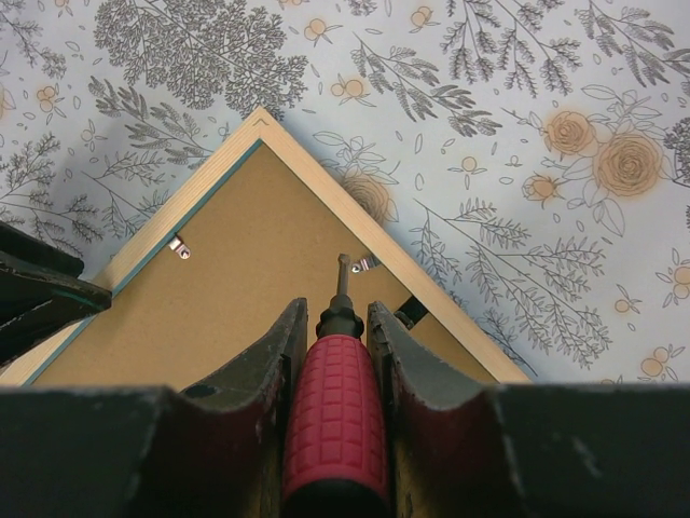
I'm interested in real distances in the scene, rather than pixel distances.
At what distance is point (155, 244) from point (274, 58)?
0.145 meters

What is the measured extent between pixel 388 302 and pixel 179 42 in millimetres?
224

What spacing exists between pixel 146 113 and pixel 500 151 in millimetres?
238

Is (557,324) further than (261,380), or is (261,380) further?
(557,324)

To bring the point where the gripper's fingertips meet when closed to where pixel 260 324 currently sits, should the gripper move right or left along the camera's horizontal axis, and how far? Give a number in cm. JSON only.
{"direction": "left", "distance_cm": 5.2}

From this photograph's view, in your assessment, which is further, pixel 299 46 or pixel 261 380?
pixel 299 46

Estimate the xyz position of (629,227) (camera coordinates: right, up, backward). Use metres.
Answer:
(0.180, 0.021, -0.264)

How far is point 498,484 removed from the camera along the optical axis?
3.6 centimetres

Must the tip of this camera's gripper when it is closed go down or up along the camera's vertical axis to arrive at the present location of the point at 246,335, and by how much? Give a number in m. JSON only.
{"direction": "down", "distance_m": 0.031}

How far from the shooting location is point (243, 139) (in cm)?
26.6

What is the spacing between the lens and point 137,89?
11.30 inches

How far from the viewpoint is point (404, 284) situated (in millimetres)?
258

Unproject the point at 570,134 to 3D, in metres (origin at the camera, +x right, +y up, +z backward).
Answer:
(0.144, 0.080, -0.265)

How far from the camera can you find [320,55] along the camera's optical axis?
27.6 cm

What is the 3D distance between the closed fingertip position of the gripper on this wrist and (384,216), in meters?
0.138

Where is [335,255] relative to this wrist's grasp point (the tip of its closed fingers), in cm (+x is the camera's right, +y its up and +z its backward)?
(-0.3, 2.1, -12.1)

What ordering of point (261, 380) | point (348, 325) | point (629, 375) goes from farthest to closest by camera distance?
point (629, 375), point (348, 325), point (261, 380)

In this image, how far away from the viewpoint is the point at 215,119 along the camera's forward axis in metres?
0.283

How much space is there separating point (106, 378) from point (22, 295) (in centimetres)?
9.1

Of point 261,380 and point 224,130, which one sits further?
point 224,130

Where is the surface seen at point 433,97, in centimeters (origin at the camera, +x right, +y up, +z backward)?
(5.8, 10.5, -27.1)

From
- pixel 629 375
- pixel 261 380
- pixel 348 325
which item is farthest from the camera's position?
pixel 629 375

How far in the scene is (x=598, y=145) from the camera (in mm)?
264

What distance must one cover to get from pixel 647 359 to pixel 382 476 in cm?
25.9

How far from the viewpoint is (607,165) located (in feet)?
0.865

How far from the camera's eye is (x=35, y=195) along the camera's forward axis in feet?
0.970

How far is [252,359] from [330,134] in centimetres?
21.2
